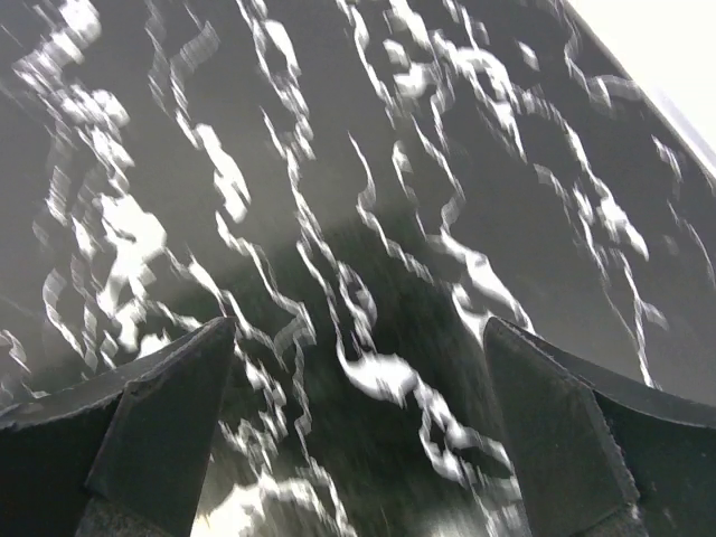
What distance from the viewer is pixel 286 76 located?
23.3cm

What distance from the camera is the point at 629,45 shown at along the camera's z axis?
0.226m

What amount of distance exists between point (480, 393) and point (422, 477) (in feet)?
0.133

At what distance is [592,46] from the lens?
227 mm

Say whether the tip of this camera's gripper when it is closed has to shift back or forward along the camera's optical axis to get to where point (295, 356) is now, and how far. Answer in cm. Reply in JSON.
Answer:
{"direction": "forward", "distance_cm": 4.0}

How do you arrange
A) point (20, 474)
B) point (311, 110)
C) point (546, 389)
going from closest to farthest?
point (20, 474) < point (546, 389) < point (311, 110)

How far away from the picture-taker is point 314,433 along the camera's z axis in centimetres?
17.9

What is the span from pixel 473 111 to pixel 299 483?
19.0 centimetres

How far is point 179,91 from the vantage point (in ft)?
0.772

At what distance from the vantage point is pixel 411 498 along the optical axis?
17.0cm

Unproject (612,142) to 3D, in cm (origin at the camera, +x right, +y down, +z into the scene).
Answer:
(12.1, -6.3, 21.0)

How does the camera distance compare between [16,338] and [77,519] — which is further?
[16,338]

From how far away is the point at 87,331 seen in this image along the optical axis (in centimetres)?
19.8

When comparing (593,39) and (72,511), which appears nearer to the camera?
(72,511)

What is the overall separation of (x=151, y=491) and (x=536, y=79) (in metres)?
0.238

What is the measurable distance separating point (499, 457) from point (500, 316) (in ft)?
0.187

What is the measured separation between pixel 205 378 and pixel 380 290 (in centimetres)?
9.2

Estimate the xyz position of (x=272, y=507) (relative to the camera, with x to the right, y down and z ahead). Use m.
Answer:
(-0.036, 0.093, 0.172)

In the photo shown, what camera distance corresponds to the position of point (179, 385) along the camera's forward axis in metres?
0.106

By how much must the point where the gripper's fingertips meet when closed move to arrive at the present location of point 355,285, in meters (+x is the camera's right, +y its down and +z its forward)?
(-0.001, -0.014, 0.048)

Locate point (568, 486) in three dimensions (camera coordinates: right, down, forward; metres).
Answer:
(0.043, 0.044, 0.090)

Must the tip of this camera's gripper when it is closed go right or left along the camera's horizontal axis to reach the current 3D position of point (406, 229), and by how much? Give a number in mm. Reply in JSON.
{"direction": "right", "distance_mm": 22}

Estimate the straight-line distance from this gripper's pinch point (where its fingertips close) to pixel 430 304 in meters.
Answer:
0.053

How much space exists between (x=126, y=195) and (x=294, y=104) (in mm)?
97

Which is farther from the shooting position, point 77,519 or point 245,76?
point 245,76

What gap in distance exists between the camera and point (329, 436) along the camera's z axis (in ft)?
0.586

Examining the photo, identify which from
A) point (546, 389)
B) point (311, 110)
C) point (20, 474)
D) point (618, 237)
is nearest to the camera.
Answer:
point (20, 474)
